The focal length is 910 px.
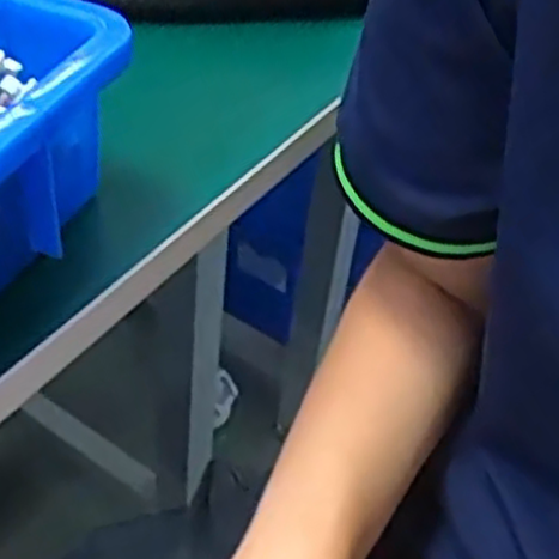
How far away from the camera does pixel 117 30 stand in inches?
12.90

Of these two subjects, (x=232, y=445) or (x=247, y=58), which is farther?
(x=232, y=445)

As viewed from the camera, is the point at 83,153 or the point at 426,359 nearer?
the point at 83,153

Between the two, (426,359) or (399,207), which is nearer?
(399,207)

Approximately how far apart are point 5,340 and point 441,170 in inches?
6.55

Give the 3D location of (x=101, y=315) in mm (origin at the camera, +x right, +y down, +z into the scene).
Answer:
(-67, 13, 340)

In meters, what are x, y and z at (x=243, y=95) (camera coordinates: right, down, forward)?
(-0.018, -0.093, 0.452)

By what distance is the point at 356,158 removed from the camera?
1.173 ft

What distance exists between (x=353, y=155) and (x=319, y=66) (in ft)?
0.418

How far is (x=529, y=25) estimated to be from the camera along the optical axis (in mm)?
267

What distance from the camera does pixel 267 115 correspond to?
17.86 inches

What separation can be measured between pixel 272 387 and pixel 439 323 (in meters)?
0.689

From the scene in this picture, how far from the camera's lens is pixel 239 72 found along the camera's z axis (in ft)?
1.505

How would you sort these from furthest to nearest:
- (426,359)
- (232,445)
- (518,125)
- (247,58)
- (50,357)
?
(232,445), (247,58), (426,359), (50,357), (518,125)

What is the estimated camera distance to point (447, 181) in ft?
1.085

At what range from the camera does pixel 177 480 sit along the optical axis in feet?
2.998

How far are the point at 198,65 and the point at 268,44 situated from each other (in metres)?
0.046

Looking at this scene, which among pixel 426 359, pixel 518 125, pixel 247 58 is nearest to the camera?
pixel 518 125

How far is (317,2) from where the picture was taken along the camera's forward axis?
1.604 feet

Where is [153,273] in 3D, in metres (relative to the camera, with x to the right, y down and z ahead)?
(-0.050, -0.002, 0.360)

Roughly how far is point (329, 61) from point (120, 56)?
0.171 m

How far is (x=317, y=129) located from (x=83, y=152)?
5.01 inches

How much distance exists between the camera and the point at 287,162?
0.416 meters
